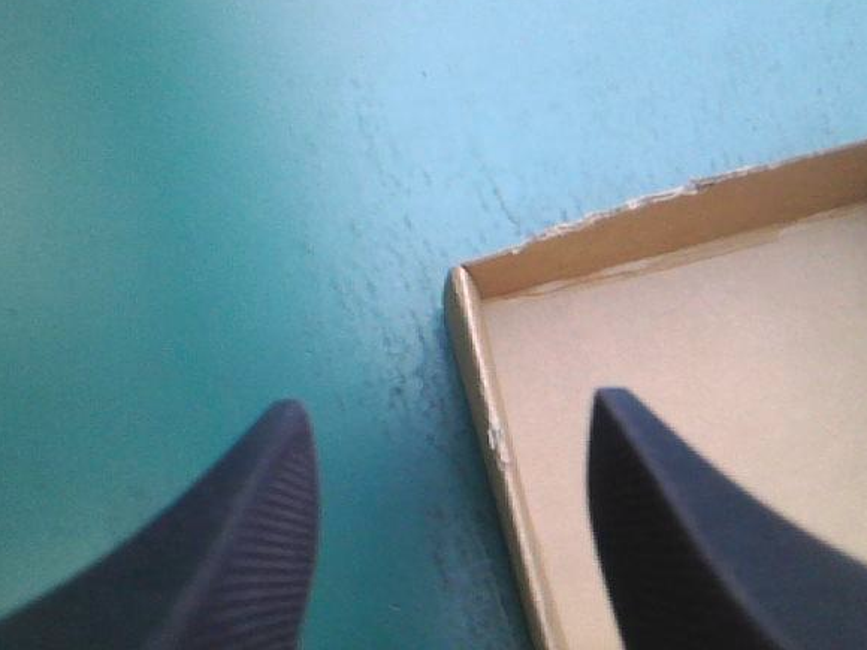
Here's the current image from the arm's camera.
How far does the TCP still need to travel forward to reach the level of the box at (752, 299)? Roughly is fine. 20 cm or so.
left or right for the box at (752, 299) From what I can see, right.
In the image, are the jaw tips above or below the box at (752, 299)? In the image, the jaw tips are below the box at (752, 299).
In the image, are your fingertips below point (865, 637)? No.
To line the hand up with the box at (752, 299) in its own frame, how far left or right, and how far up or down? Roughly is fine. Move 14 cm right and 6 cm down.
